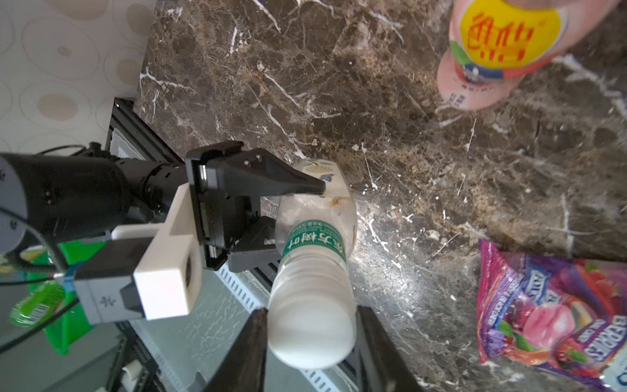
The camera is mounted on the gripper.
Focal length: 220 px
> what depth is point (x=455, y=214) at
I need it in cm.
The camera is 26.6 cm from point (x=455, y=214).
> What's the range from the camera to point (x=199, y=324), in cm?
I'd say 50.0 cm.
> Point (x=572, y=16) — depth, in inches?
3.7 in, roughly.
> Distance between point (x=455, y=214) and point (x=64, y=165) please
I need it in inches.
Straight line: 14.3 in.
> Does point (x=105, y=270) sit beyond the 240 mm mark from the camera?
No.
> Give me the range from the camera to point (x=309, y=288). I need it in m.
About 0.090 m.
